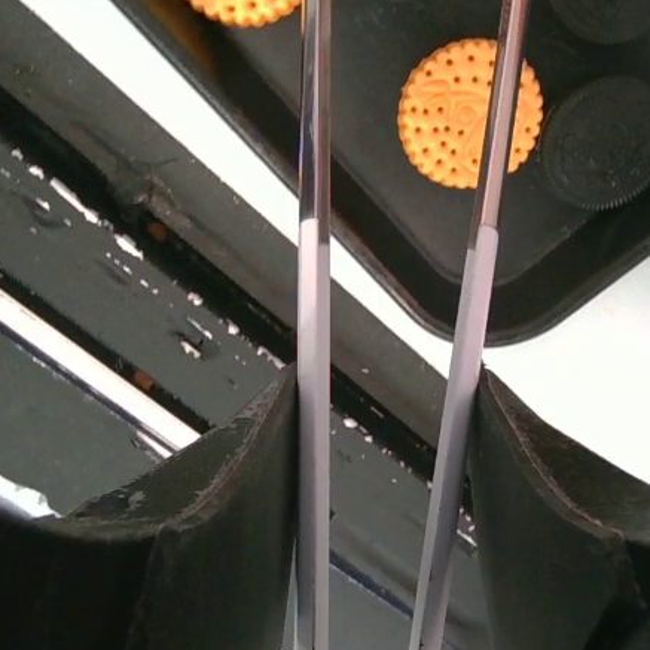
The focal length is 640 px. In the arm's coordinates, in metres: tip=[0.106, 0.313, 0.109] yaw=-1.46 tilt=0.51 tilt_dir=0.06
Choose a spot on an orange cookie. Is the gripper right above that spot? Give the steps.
Orange cookie: at (443, 113)
Going straight down, the gripper lands at: (381, 277)
Offset right in the picture: about 0.021 m
Offset up in the picture: about 0.052 m
Picture right, in the arm's axes = (cos(yaw), sin(yaw)) = (cos(-1.46), sin(-1.46)) = (0.111, -0.994)
Picture up, in the arm's axes = (-sin(yaw), cos(yaw)) = (0.994, 0.111)
Move = offset right * picture right + offset up * picture up = 0.021 * (0.111, -0.994) + 0.052 * (0.994, 0.111) = (0.054, -0.015) m
New position = tip + move = (0.106, 0.313) + (0.054, -0.015) = (0.160, 0.298) m
Distance to move = sqrt(0.054^2 + (-0.015)^2) = 0.056 m
Lined up (within 0.02 m)? 0.056 >= 0.02, so no
